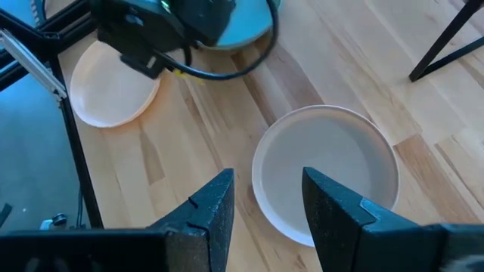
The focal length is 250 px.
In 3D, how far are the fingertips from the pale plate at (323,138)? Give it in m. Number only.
0.259
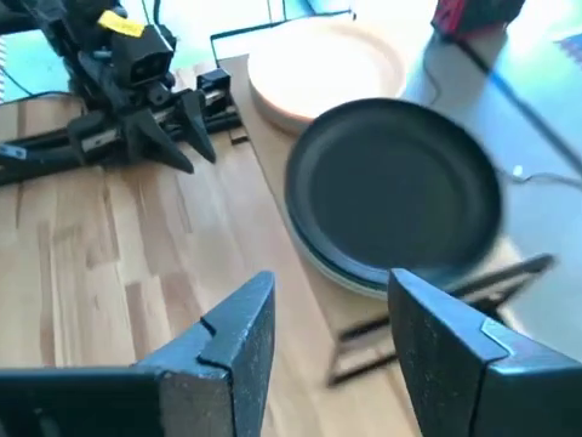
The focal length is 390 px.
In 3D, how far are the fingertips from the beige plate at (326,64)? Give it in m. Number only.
0.428
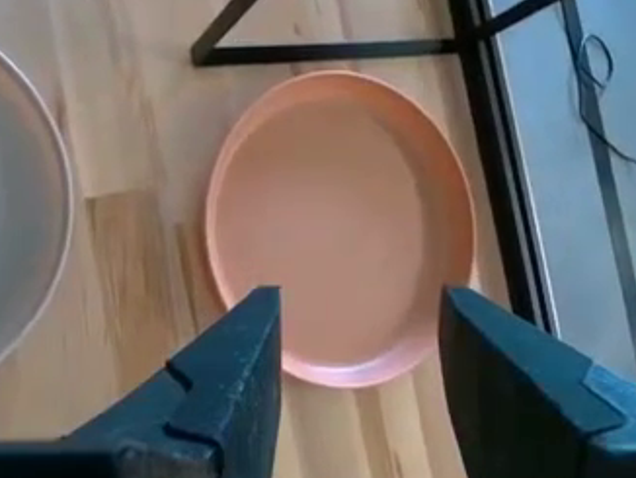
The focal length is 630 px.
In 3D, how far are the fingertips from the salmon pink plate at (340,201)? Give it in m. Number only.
0.288
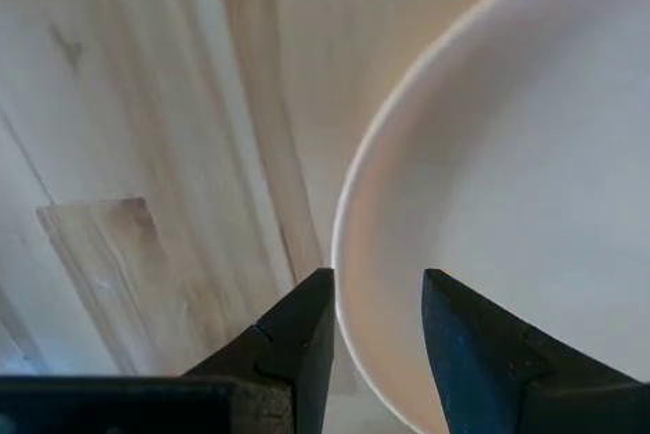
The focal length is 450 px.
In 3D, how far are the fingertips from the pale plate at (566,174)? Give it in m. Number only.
0.068
